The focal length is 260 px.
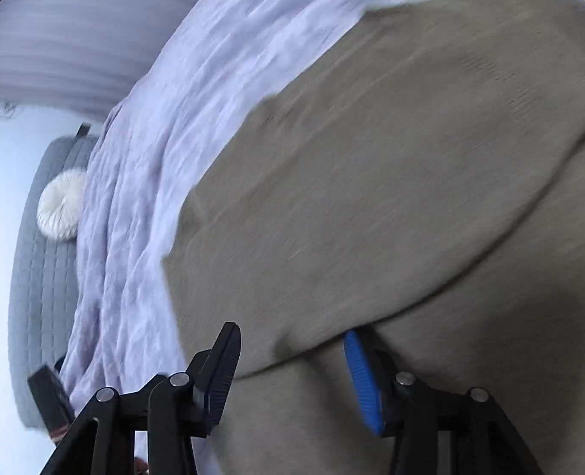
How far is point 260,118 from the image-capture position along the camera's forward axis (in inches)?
7.88

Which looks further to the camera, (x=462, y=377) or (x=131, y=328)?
(x=131, y=328)

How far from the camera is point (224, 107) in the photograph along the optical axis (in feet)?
0.859

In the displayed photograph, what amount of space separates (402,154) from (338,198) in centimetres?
4.1

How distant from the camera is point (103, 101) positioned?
140.4 centimetres

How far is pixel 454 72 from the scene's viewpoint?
0.096 metres

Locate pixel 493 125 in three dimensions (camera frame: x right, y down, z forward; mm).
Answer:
(87, -51, 82)

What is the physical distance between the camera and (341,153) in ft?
0.458

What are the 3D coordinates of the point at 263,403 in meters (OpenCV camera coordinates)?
(-0.018, 0.106, 0.143)

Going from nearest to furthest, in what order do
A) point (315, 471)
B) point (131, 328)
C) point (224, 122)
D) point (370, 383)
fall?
point (370, 383) → point (315, 471) → point (224, 122) → point (131, 328)

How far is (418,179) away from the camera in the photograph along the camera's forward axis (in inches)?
4.21

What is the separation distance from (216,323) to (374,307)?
0.131 m

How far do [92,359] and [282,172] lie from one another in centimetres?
81.4

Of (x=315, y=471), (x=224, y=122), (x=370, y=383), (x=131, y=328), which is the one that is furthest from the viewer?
(x=131, y=328)

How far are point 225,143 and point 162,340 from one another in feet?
0.856

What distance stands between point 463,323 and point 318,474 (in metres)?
0.118

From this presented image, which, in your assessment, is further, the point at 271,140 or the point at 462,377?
the point at 271,140

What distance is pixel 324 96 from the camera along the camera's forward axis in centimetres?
16.0

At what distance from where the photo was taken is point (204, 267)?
0.213 meters

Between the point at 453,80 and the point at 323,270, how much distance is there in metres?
0.123

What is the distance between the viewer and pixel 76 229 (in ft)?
2.896

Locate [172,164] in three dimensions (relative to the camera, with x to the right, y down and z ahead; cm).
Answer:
(-16.8, -10.6, 33.6)
